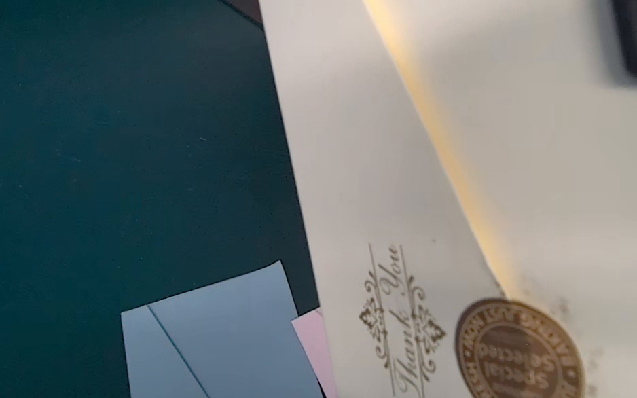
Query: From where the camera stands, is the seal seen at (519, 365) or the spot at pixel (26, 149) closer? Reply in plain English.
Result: That's the seal seen at (519, 365).
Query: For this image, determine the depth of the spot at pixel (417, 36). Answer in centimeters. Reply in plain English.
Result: It's roughly 9.0 cm from the lens.
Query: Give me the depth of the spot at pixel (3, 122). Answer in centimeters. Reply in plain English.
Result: Estimated at 39.4 cm.
